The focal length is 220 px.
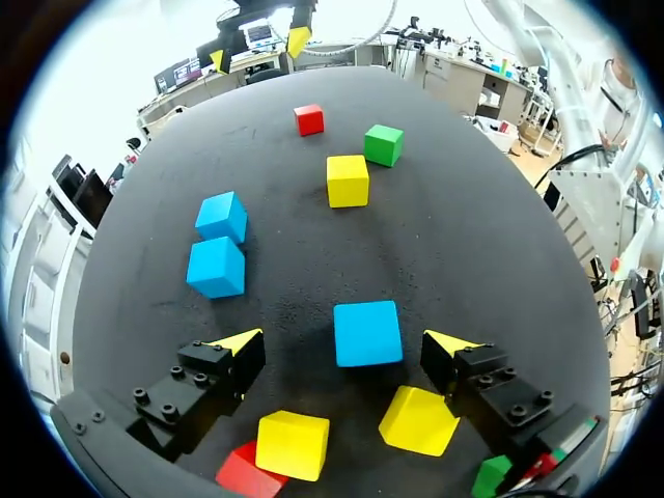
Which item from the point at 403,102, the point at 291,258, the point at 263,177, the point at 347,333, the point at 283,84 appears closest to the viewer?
the point at 347,333

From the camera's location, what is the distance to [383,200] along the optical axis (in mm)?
177

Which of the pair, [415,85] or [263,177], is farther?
[415,85]

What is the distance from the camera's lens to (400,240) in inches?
6.16

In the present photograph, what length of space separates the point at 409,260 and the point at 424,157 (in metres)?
0.14

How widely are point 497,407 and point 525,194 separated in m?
0.25

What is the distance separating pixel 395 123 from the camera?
0.25 metres

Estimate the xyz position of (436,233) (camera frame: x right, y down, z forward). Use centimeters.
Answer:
(7.3, -1.5, 15.8)

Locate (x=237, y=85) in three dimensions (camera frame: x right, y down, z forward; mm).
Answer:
(-1246, -2000, 1794)

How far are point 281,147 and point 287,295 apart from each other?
0.18 meters

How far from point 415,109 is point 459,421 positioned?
39.1 cm

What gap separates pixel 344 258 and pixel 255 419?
4.84 inches

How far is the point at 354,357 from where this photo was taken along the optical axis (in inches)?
3.54

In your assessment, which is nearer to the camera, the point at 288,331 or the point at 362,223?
the point at 288,331

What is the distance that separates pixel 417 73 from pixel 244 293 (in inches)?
92.01

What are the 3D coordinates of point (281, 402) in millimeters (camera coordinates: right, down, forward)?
(-35, 86, 103)

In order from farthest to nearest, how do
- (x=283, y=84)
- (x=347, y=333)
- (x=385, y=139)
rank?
(x=283, y=84) → (x=385, y=139) → (x=347, y=333)

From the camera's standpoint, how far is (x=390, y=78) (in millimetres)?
393

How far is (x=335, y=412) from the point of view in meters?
0.10

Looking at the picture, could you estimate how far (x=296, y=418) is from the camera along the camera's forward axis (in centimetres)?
8.7

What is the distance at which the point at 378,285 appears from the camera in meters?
0.14

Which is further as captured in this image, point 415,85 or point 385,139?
point 415,85

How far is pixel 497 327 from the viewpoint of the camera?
11.7 centimetres
